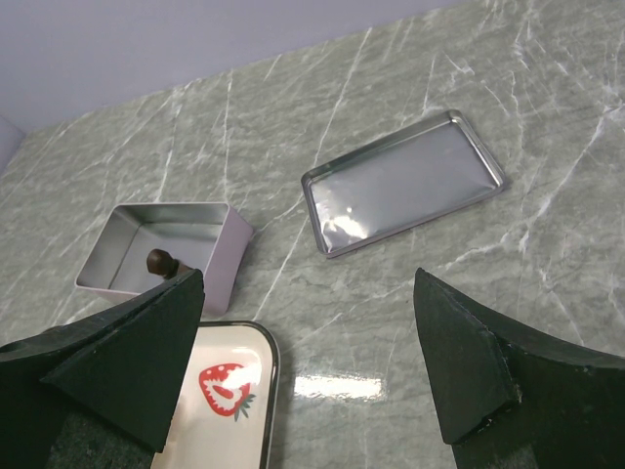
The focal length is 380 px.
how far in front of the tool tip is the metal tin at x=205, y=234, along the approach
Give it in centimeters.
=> Looks like 22 centimeters.
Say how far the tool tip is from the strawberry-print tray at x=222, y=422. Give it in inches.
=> That's about 10 inches.
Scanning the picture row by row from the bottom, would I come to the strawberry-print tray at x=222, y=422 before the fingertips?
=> Yes.
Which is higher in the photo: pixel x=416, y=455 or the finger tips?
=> In the photo, the finger tips appear higher than pixel x=416, y=455.
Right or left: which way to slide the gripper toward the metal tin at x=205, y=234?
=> Should be left.
